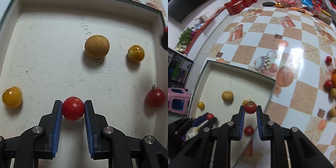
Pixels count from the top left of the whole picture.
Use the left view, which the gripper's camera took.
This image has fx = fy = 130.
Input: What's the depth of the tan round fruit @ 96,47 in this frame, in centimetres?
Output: ~13.5 centimetres
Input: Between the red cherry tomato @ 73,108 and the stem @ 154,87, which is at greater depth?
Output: The stem
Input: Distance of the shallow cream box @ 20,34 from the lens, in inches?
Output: ~6.4 inches
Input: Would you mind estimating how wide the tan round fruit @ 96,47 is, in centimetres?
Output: ~2.7 centimetres
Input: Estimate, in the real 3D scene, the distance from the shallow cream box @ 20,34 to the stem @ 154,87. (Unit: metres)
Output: ~0.183 metres
